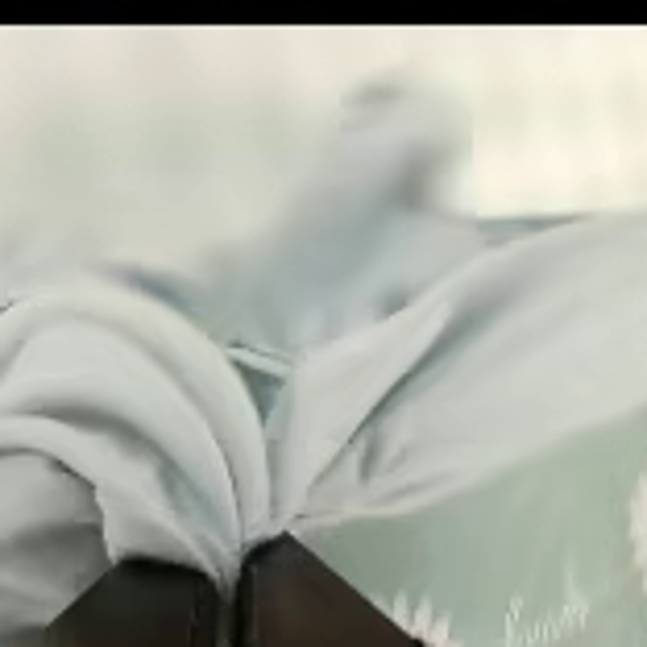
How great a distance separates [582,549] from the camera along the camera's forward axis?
0.737 metres

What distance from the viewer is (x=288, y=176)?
0.621 metres

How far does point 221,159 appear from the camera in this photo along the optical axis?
1.947 feet

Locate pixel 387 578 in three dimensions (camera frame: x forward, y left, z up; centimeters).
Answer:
(62.7, -4.1, -16.1)

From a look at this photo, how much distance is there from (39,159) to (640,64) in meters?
0.563

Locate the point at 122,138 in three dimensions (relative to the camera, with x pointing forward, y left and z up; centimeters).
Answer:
(55.2, 11.1, 10.2)

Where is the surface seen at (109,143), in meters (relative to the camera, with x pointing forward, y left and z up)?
(0.547, 0.117, 0.099)

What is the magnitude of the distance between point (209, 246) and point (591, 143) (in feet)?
1.248

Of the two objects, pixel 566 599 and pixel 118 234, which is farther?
pixel 566 599

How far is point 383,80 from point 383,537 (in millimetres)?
304

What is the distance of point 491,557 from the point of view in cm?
68.2

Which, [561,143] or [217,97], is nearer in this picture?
[217,97]

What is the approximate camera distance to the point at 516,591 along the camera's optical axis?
0.688m

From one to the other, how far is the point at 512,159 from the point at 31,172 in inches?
14.95

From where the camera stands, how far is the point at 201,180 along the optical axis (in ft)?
1.908

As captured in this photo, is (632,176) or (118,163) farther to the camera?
(632,176)

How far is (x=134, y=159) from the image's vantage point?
1.822 ft

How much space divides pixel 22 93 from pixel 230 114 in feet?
0.426

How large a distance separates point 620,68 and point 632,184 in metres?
0.098

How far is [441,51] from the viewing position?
2.360ft

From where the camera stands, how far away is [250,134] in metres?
0.610
